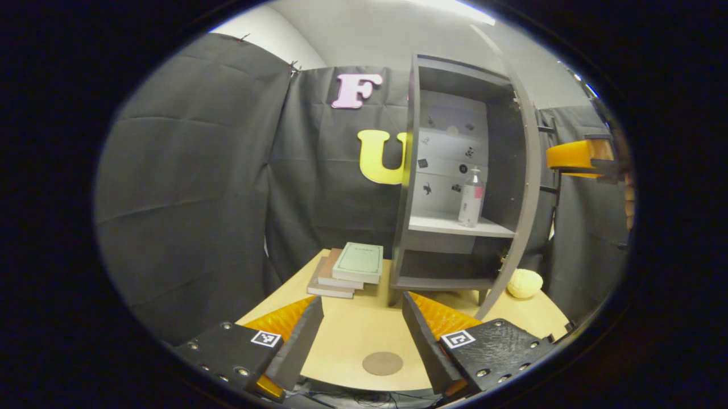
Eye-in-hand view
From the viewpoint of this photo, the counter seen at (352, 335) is 16 in away.
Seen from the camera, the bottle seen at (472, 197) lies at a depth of 19 in.
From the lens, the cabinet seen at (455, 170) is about 28 in away.
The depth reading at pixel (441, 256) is 28 in.
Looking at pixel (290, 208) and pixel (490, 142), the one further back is pixel (290, 208).
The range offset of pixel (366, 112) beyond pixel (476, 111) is 12 in.
